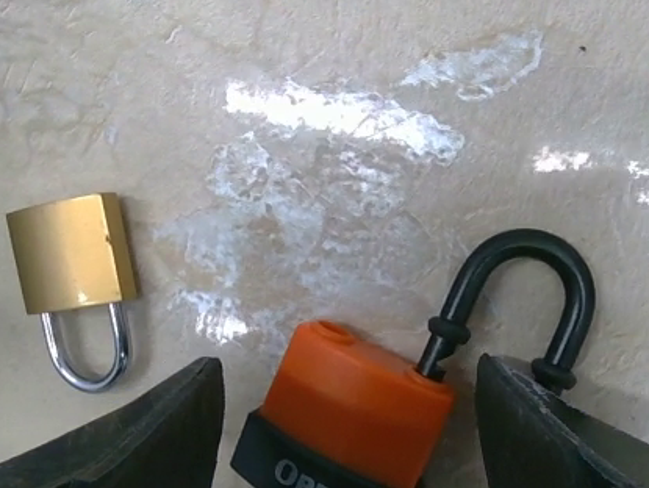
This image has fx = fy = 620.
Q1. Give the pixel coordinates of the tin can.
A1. I don't see any tin can in this image.

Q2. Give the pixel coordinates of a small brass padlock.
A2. 75,254

